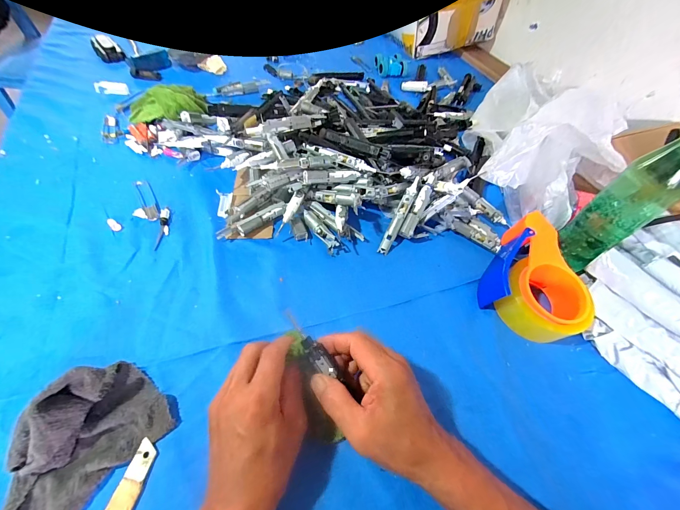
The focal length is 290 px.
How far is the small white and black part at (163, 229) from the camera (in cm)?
41.9
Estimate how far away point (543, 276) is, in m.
0.352
